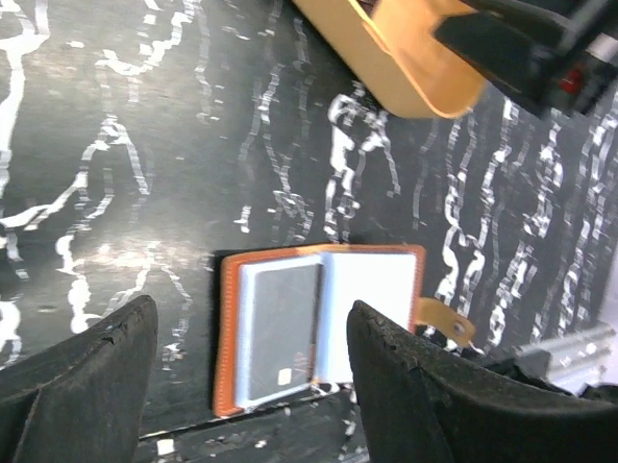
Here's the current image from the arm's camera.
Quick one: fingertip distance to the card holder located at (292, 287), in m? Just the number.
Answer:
0.137
